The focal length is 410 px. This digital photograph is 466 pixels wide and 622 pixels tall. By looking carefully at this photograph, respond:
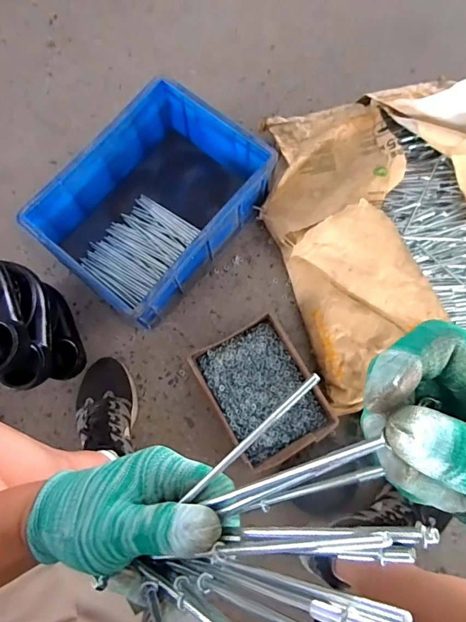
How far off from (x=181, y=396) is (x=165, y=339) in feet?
0.378

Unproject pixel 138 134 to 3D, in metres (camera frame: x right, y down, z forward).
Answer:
(-0.190, -0.352, 0.824)

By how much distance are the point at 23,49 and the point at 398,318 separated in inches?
40.64

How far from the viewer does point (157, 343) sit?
81.5cm

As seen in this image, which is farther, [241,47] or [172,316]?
[241,47]

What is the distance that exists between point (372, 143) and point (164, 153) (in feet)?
1.393

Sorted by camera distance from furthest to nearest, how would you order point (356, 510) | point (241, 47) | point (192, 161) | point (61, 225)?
point (241, 47) > point (192, 161) > point (61, 225) > point (356, 510)

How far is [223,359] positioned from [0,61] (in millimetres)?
877

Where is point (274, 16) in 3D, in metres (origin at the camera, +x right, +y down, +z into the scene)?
(0.102, -0.717, 1.001)

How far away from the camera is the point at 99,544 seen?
0.766 feet

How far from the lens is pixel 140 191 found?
2.905ft

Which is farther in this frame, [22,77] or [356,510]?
[22,77]

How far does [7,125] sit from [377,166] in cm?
80.0

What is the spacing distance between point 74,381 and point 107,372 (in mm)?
91

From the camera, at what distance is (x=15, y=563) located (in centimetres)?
27.3

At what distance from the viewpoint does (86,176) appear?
2.579 ft

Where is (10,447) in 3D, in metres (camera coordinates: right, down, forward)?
(-0.229, 0.140, 0.424)

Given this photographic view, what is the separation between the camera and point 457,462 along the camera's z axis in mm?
167

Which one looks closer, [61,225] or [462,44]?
[61,225]

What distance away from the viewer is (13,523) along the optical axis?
267 millimetres

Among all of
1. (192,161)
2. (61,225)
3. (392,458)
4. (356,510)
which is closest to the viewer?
(392,458)

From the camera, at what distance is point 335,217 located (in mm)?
738

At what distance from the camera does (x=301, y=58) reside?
3.156ft
